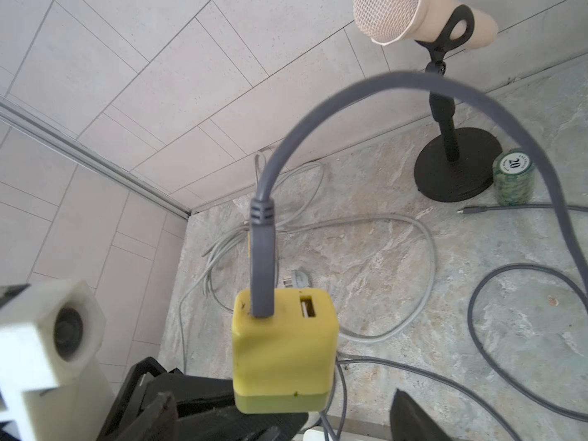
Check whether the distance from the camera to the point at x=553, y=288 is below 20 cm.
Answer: no
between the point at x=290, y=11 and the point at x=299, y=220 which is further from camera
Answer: point at x=299, y=220
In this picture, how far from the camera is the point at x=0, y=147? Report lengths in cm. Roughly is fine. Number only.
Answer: 56
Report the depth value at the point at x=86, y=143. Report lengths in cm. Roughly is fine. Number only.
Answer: 65
